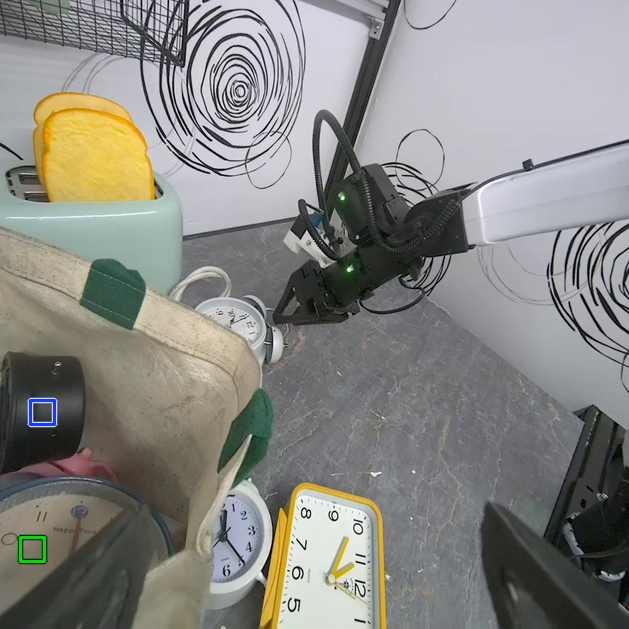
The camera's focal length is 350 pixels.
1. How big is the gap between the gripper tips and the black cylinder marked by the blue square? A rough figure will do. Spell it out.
twenty-six centimetres
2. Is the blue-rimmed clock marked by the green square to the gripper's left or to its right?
left
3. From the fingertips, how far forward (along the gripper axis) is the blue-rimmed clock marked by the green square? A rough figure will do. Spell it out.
six centimetres
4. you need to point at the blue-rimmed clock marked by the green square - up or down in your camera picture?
down
